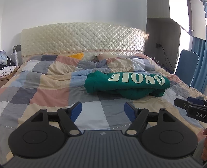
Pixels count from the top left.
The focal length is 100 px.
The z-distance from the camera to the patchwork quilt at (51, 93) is 54.3 cm.
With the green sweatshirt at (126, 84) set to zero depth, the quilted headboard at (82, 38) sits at 57.2 cm.
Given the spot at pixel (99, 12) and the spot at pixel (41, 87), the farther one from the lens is the spot at pixel (99, 12).
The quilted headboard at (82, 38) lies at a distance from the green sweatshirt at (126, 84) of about 86.2 cm.
